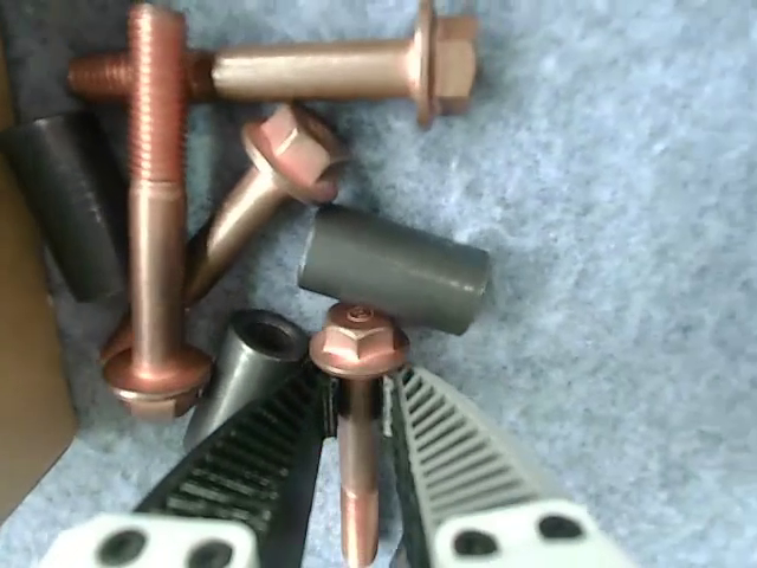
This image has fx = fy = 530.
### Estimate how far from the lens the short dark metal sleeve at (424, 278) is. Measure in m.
About 0.101 meters.

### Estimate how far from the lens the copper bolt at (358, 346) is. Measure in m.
About 0.104 meters.

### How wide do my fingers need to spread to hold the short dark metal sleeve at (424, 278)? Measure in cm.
About 1.7 centimeters.

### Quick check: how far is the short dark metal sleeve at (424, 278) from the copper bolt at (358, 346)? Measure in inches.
About 0.7 inches.

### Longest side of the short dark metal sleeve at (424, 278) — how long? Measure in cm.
About 3.5 centimeters.

